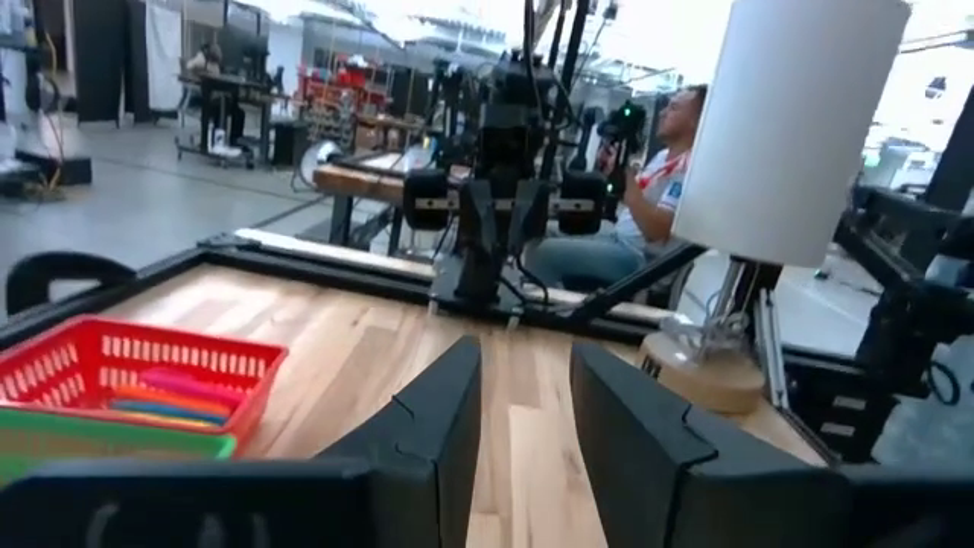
In the wrist camera frame, the gripper points at the red basket at 63,370 by going down.
In the plane normal to the approach direction, the tool must move to align with the green basket at 41,439 by 0.247 m left and 0.112 m down.
Seen from the wrist camera, the red basket at 63,370 is offset from the fingertips by 0.315 m left.
